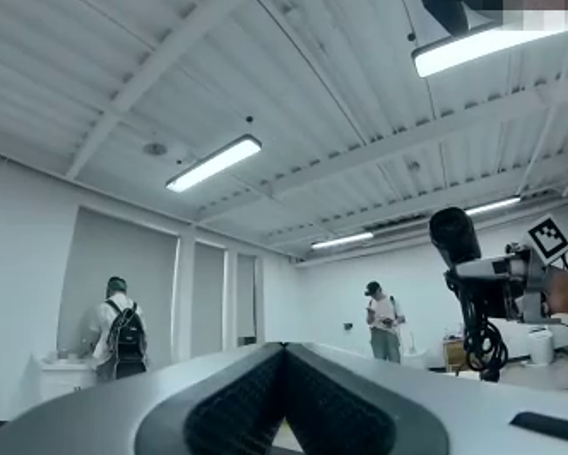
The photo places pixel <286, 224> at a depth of 4.73 metres.
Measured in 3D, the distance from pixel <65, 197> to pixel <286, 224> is 3.46 metres.
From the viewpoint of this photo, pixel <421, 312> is 4.45 metres away.
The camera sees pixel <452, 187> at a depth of 3.51 metres.
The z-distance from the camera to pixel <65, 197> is 2.56 metres.
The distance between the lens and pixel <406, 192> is 3.70 metres.
